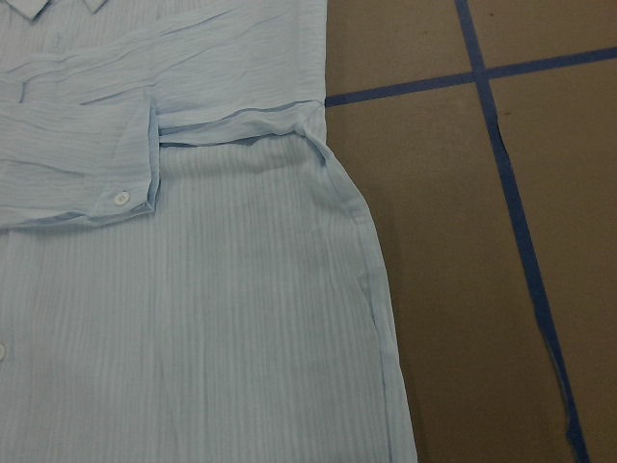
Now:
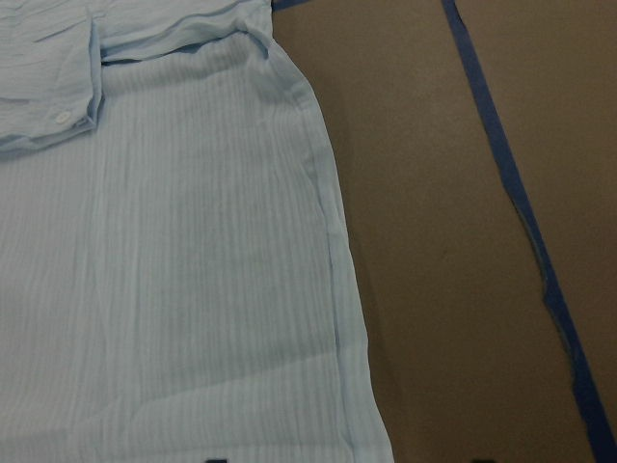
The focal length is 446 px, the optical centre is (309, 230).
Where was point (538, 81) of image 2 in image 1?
[571, 220]
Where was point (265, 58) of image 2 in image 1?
[322, 166]
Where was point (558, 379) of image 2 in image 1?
out of view
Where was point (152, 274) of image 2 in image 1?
[218, 373]
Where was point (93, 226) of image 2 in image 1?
[158, 317]
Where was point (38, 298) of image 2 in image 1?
[108, 385]
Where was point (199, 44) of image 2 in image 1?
[255, 138]
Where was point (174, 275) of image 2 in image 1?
[239, 375]
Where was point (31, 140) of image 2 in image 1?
[90, 218]
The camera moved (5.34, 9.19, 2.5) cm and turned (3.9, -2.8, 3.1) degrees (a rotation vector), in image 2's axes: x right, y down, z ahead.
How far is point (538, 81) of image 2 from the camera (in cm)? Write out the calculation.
In image 1: (571, 220)
Lens distortion: small
Corrected for the turn = (571, 220) rotated by (-3.9, 2.8, -3.1) degrees = (601, 235)
Parallax in y = 235 − 81 = 154 px
Pixels from centre = 235 − 230 = 5 px
Depth = (focal length × move down − pixels from centre × move ahead) ÷ parallax = (446 × 9.19 − 5 × 2.5) ÷ 154 = (4098.74 − 12.5) ÷ 154 = 4086.24 ÷ 154 = 26.5 cm
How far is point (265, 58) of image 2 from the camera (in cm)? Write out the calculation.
In image 1: (322, 166)
Lens distortion: small
Corrected for the turn = (322, 166) rotated by (-3.9, 2.8, -3.1) degrees = (341, 195)
Parallax in y = 195 − 58 = 137 px
Pixels from centre = 195 − 230 = -35 px
Depth = (focal length × move down − pixels from centre × move ahead) ÷ parallax = (446 × 9.19 − (-35) × 2.5) ÷ 137 = (4098.74 − (-87.5)) ÷ 137 = 4186.24 ÷ 137 = 30.6 cm
